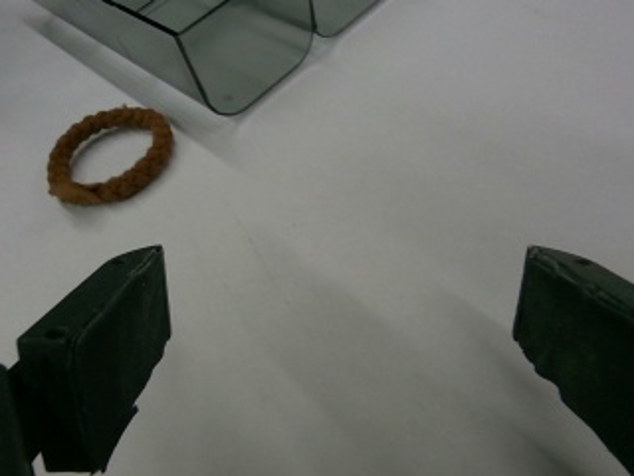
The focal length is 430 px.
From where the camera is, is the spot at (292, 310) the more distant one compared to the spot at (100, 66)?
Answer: No
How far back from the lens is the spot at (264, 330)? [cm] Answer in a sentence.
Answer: Along the camera's viewing axis, the spot at (264, 330) is 12.9 cm out.
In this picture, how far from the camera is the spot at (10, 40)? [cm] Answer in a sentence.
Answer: The spot at (10, 40) is at a depth of 25.3 cm.
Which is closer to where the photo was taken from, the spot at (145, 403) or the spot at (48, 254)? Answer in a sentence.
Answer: Between the spot at (145, 403) and the spot at (48, 254), the one that comes first in depth is the spot at (145, 403).
